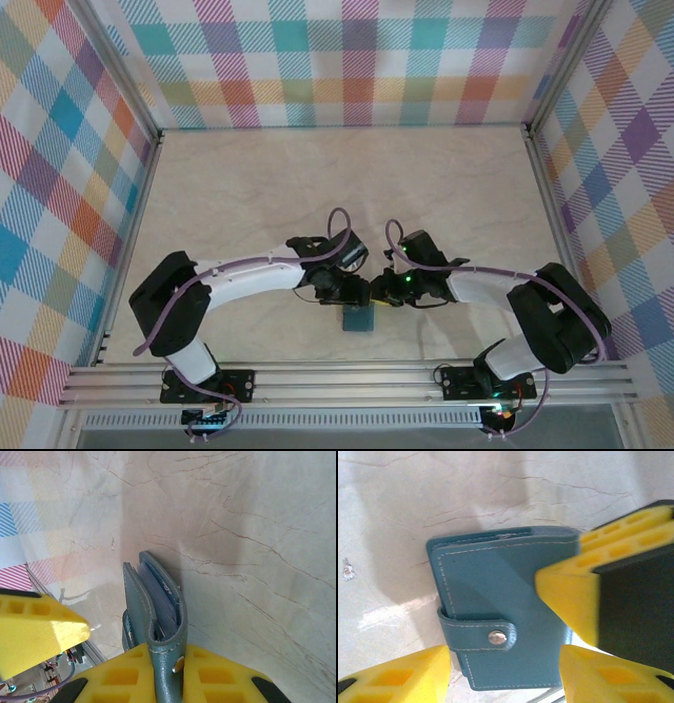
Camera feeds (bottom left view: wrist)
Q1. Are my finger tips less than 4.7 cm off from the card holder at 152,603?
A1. Yes.

